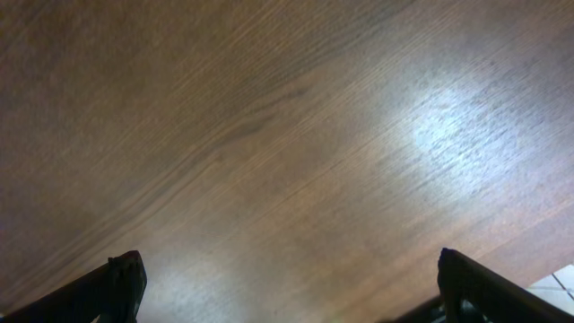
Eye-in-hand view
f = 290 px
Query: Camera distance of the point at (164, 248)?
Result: 31cm
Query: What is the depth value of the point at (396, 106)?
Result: 26cm
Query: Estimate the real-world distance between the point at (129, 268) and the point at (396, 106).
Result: 24cm
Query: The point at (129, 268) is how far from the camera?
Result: 9cm
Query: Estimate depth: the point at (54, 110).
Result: 24cm
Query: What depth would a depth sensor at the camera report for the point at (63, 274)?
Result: 31cm
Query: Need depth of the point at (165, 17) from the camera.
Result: 22cm
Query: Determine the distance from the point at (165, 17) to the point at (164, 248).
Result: 22cm
